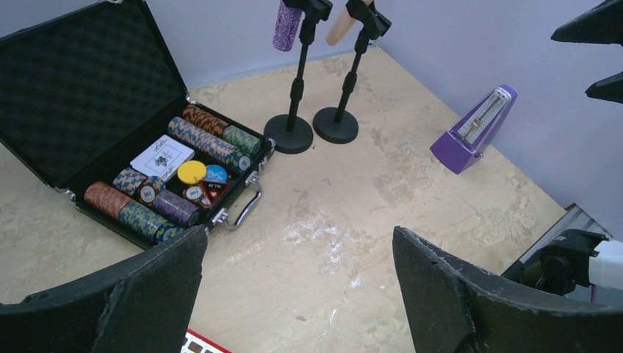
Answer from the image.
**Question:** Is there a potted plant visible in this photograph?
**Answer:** No, there is not.

**Question:** How much more distant from the viewpoint is the spot at x=555, y=133 than the spot at x=364, y=220?
**Answer:** 11.5 centimetres.

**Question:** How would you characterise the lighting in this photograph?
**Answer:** Fairly even and soft.

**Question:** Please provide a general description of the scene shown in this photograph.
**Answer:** An open black case holding stacks of colourful chips and a deck of cards lies on a light, speckled surface. Two black stands with round bases hold a purple object and a peach-coloured object, and a purple tapered object stands to the right. Dark gripper fingers extend into the view from the lower edge.

**Question:** From this vantage point, how far off is the spot at x=65, y=45?
**Answer:** 45.5 centimetres.

**Question:** Need to know if the spot at x=337, y=291 is further from the camera than the purple metronome at x=474, y=132.
**Answer:** Nope.

**Question:** Give me the direct distance from the spot at x=178, y=62 to the purple metronome at x=474, y=132.
**Answer:** 67.5 centimetres.

